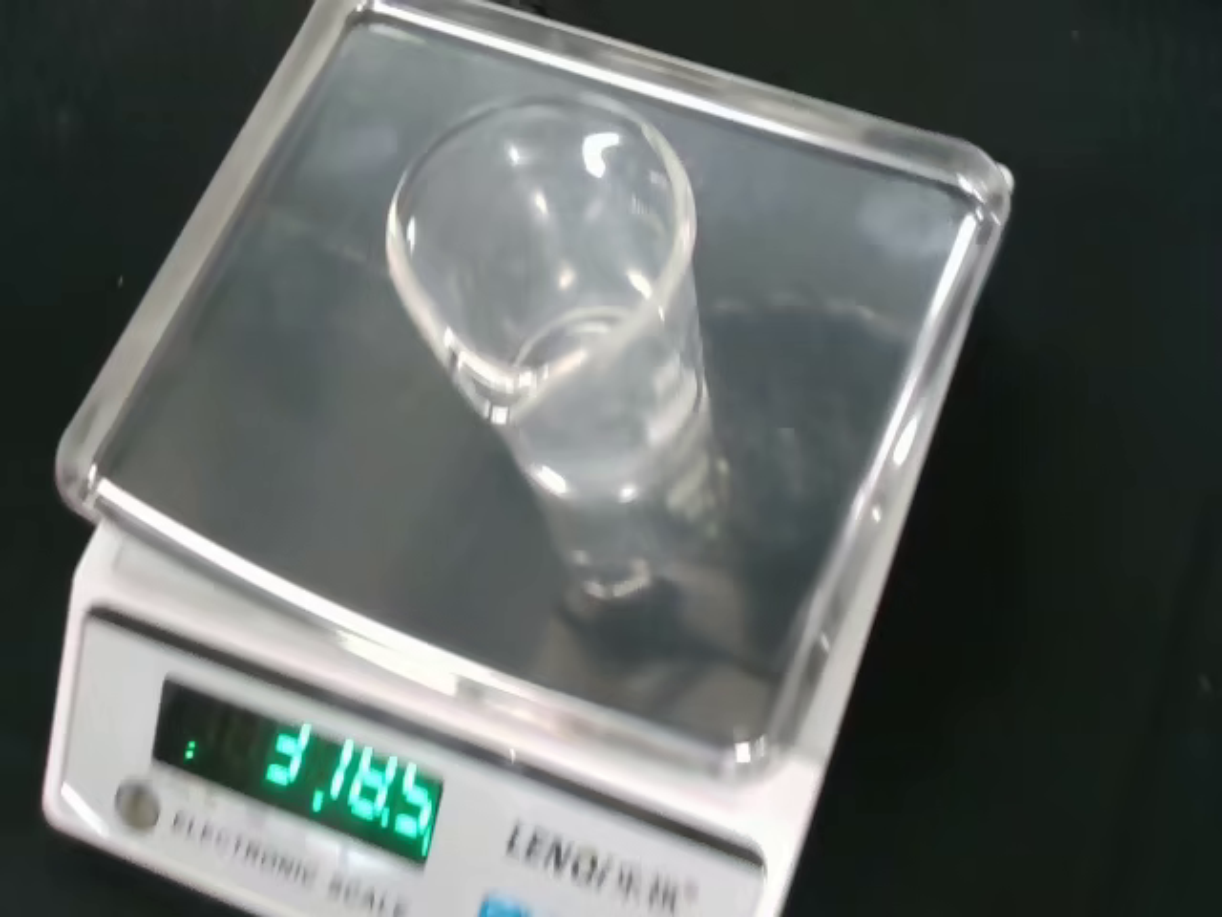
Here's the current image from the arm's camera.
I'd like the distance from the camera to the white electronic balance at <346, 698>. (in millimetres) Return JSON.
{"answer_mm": 280}
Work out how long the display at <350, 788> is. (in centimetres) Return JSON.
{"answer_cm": 7.6}
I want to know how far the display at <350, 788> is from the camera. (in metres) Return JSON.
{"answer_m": 0.284}
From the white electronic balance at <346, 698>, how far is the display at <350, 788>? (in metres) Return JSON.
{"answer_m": 0.023}
